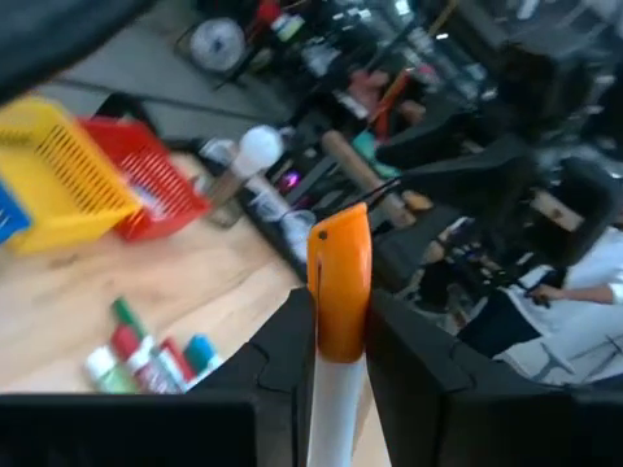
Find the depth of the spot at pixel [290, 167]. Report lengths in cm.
Approx. 260.7 centimetres.
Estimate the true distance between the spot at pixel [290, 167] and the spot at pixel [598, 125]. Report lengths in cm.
Approx. 234.8 centimetres.
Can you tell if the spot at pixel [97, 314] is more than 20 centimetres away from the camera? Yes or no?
Yes.
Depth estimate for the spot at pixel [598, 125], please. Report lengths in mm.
Approx. 307 millimetres.
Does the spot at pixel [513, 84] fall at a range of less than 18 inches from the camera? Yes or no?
Yes.
